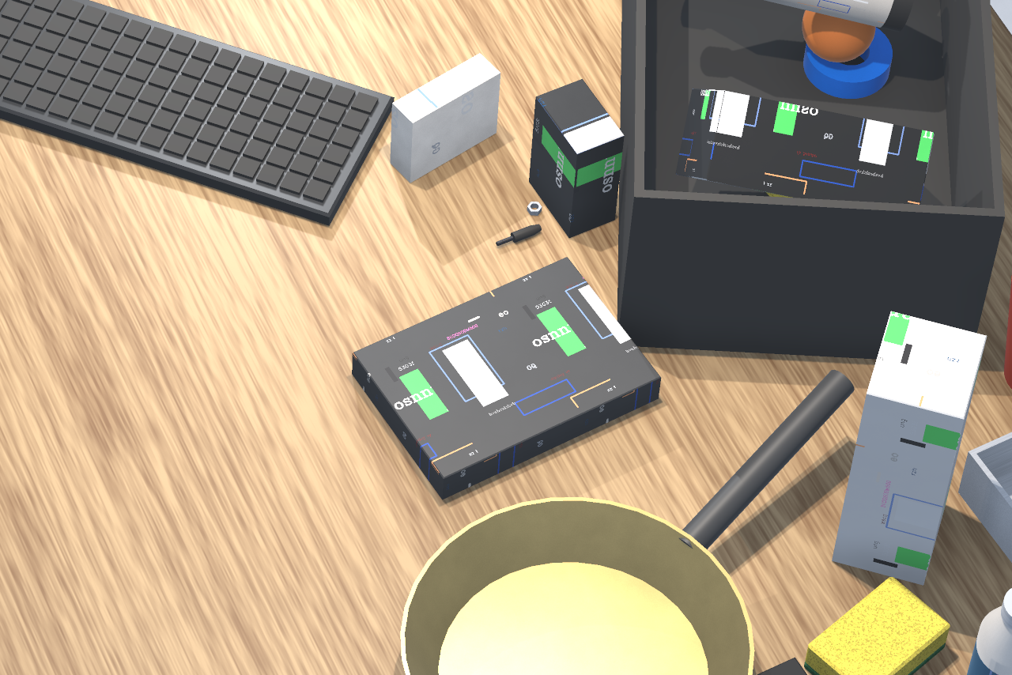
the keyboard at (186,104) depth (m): 2.80
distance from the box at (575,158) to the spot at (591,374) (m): 0.16
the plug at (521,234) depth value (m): 2.75
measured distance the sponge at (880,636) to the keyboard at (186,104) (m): 0.69
